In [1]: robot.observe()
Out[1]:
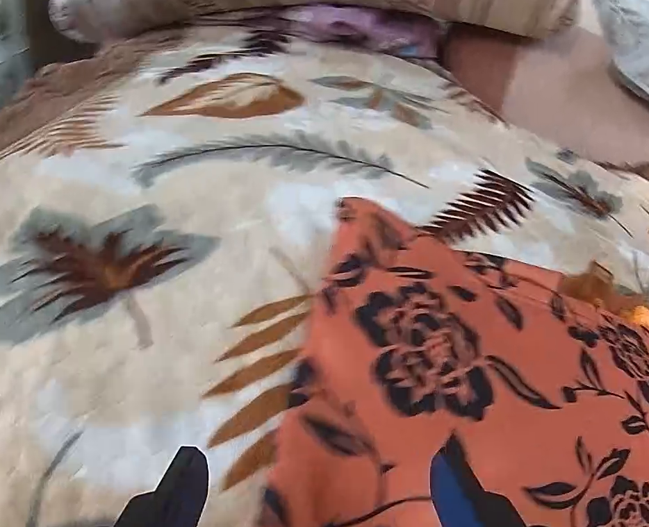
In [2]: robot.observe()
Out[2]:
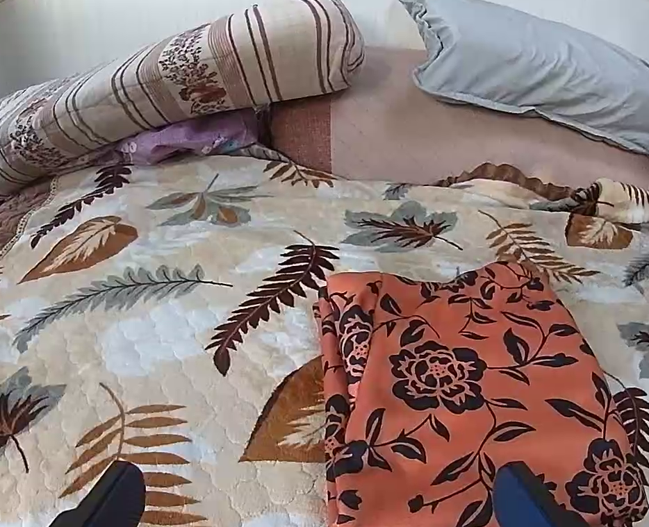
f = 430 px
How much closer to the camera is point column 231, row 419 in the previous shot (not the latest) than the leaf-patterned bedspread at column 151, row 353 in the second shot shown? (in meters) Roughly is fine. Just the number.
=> 0.18
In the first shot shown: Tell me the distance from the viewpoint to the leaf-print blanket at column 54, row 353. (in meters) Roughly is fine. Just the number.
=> 0.19
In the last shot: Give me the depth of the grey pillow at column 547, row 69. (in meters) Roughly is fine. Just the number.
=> 0.54
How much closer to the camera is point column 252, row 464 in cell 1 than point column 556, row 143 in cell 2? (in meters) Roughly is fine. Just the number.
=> 0.47
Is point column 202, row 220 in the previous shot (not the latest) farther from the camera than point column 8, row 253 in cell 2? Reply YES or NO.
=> NO
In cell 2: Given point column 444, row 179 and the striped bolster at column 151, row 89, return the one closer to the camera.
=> striped bolster at column 151, row 89
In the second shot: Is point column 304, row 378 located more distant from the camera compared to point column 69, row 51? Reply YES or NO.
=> NO
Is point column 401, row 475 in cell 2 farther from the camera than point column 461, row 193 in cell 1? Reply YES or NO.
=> NO
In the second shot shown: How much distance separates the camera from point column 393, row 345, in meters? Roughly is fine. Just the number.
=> 0.31
